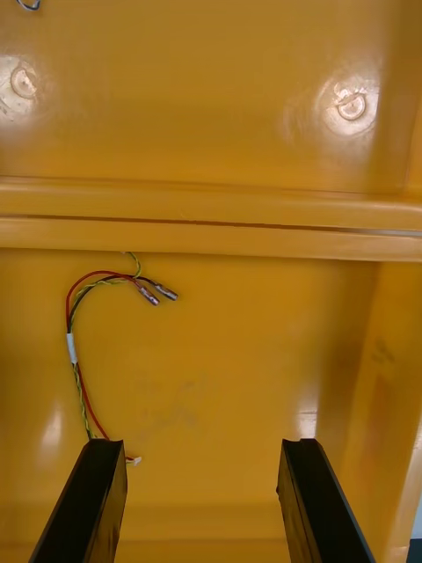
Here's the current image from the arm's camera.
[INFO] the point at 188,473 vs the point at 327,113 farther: The point at 188,473.
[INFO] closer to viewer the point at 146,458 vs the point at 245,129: The point at 245,129.
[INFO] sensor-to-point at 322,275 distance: 10.1 inches.
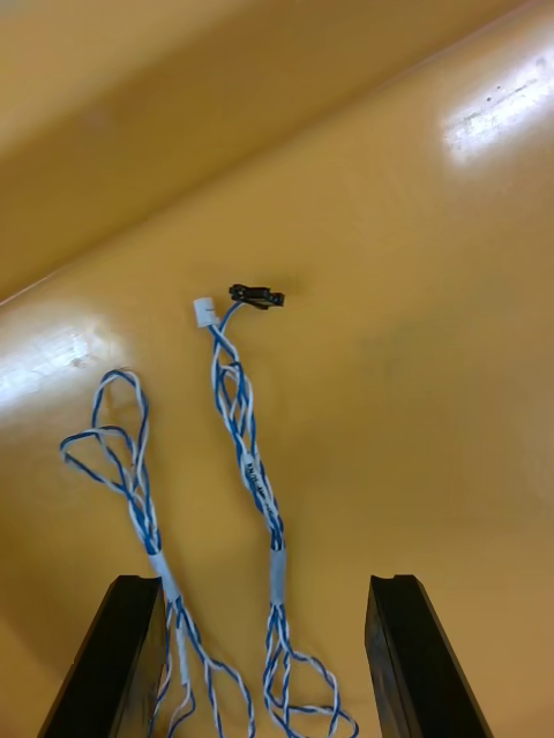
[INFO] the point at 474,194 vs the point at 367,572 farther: The point at 367,572.
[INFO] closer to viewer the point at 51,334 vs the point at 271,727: The point at 51,334.
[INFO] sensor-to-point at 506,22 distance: 4.6 inches.
